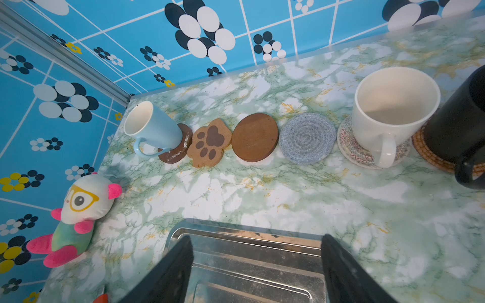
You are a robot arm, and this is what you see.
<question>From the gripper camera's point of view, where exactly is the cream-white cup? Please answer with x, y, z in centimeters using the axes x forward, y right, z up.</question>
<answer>(24.0, 20.7, 7.0)</answer>
